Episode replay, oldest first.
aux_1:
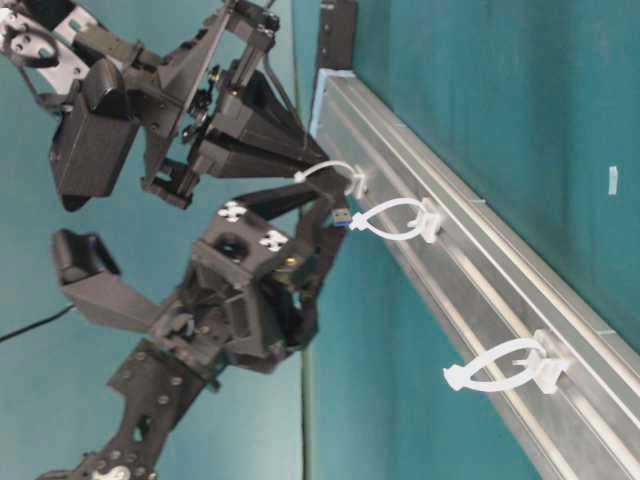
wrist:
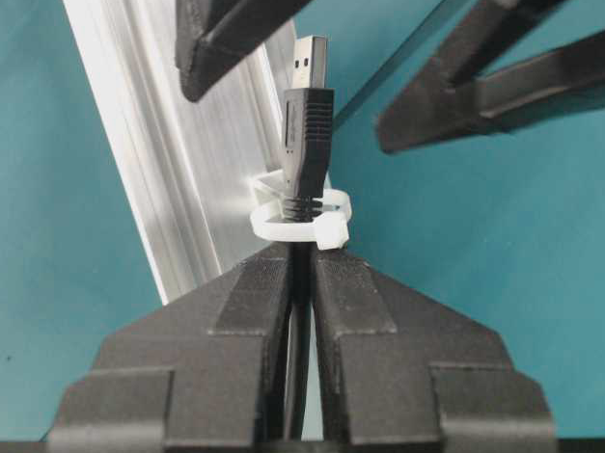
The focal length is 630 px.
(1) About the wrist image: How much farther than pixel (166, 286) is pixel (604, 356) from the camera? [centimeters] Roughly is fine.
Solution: About 9 centimeters further away.
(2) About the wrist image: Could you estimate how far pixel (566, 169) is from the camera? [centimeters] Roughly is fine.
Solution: Roughly 26 centimeters.
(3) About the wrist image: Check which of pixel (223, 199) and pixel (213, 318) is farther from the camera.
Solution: That's pixel (223, 199).
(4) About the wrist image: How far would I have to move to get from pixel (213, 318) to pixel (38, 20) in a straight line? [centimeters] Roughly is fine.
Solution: Estimated: 14 centimeters.
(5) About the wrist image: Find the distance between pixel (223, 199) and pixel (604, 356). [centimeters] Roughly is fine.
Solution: My estimate is 20 centimeters.
